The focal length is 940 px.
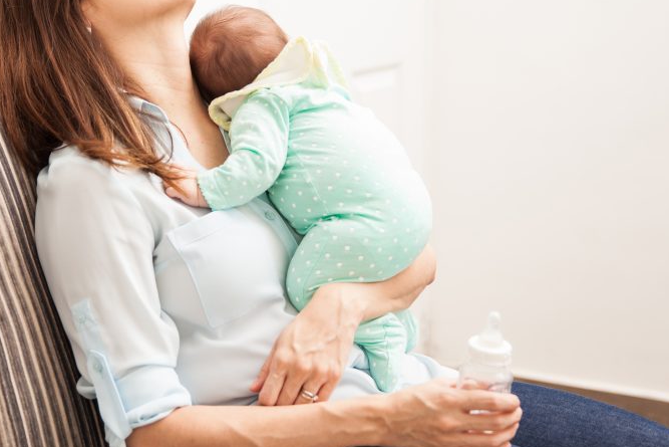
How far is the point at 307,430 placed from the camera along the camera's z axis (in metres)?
1.09

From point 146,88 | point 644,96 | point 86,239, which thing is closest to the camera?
point 86,239

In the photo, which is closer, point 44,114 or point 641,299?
point 44,114

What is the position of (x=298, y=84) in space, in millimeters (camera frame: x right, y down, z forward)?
(-51, -195, 1310)

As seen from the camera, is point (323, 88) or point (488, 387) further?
point (323, 88)

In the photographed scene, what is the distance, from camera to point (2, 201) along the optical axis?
3.51 ft

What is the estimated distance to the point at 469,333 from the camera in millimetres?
2815

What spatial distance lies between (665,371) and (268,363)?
1.74 meters

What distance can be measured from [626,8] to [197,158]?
1583 mm

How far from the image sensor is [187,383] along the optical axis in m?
1.15

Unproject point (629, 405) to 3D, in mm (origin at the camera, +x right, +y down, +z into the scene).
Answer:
(801, 493, 2624)

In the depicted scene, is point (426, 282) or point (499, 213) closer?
point (426, 282)

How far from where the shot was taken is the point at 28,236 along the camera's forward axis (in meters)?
1.09

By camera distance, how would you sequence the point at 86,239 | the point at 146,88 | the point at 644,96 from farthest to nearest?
the point at 644,96
the point at 146,88
the point at 86,239

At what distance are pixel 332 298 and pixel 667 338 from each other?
164 centimetres

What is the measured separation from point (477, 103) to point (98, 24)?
161 centimetres

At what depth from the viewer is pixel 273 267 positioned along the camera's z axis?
1.21 m

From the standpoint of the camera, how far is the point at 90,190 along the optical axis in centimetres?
106

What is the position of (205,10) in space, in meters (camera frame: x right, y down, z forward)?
(-0.25, -0.41, 1.76)

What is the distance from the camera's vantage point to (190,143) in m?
1.29

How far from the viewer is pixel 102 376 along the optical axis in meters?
1.04

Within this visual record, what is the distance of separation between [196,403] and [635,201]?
171 cm

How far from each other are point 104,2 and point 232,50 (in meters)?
0.20
